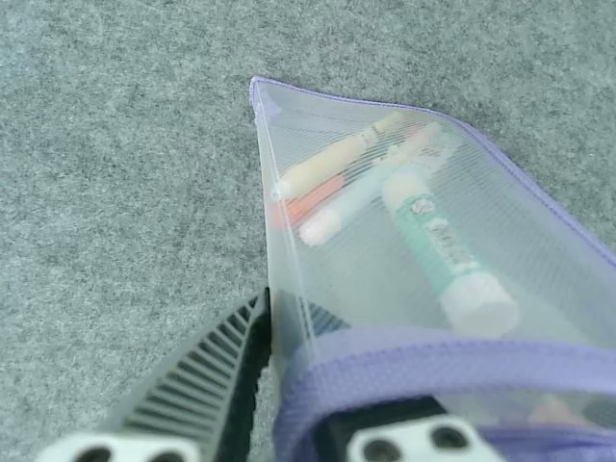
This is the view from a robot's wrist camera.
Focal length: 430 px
Operator: What depth does the camera see the surface at (119, 133) at?
A. 25.3cm
B. 37.3cm
Robot: A. 25.3cm
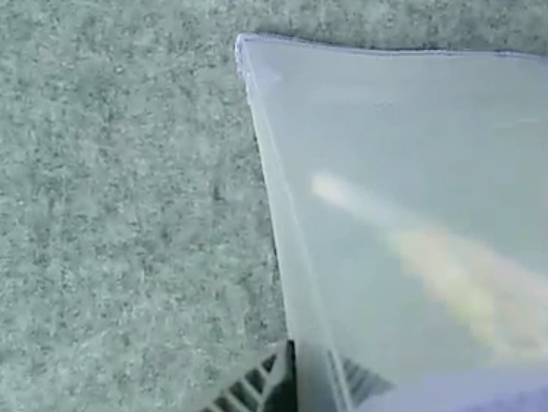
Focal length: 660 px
Operator: What depth does the camera see the yellow pencil at (450, 281) at?
A. 36.8cm
B. 9.4cm
C. 18.6cm
D. 73.0cm
Robot: C. 18.6cm
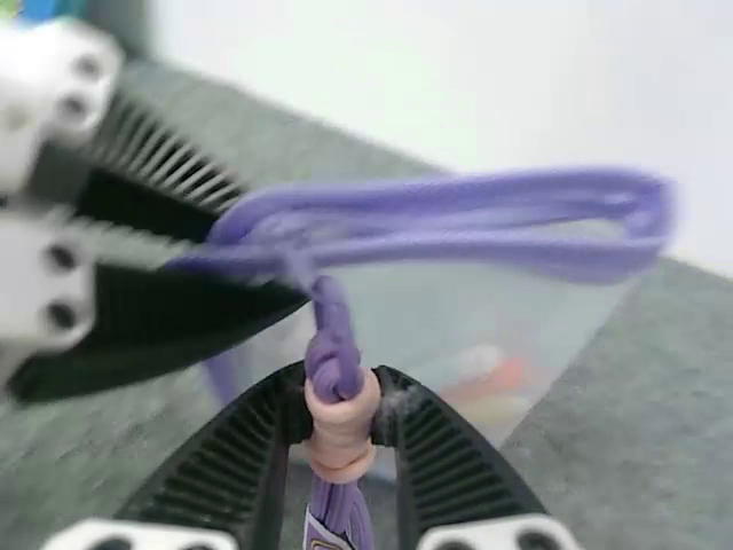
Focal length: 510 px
Operator: What depth does the camera see the surface at (341, 426) at?
A. 15.2cm
B. 6.6cm
C. 10.0cm
Robot: C. 10.0cm
